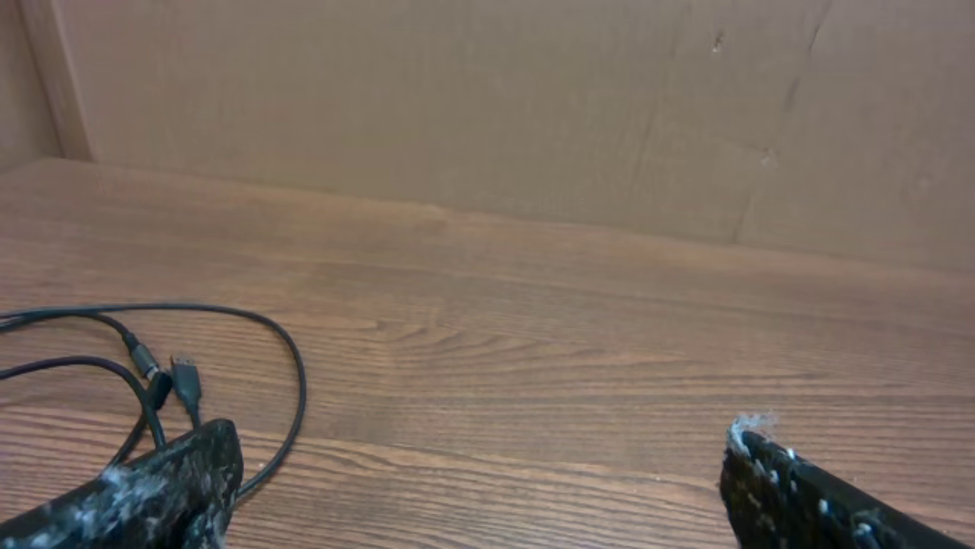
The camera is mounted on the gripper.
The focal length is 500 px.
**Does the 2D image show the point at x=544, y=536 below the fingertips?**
Yes.

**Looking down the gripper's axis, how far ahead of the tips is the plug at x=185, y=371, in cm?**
The axial distance from the jaws to the plug at x=185, y=371 is 18.6 centimeters.

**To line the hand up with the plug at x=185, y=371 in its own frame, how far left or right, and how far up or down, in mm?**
Aligning the claw with the plug at x=185, y=371 in the gripper's frame takes 196 millimeters to the left and 123 millimeters down.

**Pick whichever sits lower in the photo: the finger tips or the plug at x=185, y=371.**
In the photo, the finger tips appear lower than the plug at x=185, y=371.

